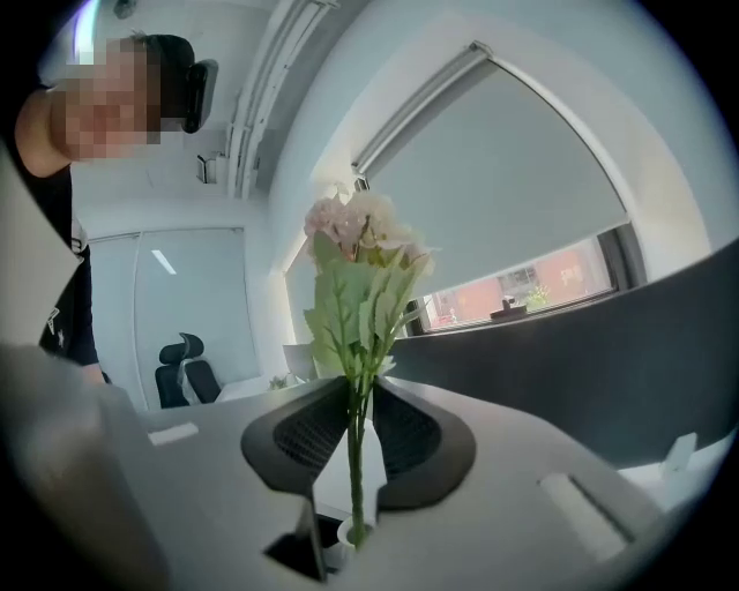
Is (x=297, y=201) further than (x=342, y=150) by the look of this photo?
Yes

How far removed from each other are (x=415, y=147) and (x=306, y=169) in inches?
21.28

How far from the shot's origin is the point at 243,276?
61.11 inches

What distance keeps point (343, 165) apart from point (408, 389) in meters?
0.899

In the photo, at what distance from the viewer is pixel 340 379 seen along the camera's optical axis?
101mm

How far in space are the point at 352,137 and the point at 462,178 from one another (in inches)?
18.65

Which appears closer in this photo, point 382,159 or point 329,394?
point 329,394

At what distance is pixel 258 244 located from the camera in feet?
5.502

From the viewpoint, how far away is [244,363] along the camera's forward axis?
1.368 metres

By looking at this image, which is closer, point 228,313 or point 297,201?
point 297,201

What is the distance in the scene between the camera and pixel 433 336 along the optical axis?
248 mm

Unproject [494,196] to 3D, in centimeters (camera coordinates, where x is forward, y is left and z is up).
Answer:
(35.1, -32.1, 23.9)

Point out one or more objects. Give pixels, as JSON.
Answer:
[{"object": "blooms", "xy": [364, 237]}, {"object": "office chair", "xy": [185, 364]}]

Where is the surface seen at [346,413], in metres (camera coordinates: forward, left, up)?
(0.098, 0.013, -0.078)

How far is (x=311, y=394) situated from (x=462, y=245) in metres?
0.496

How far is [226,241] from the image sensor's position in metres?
1.525

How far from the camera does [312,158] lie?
2.229ft

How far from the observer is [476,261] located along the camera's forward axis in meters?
0.416
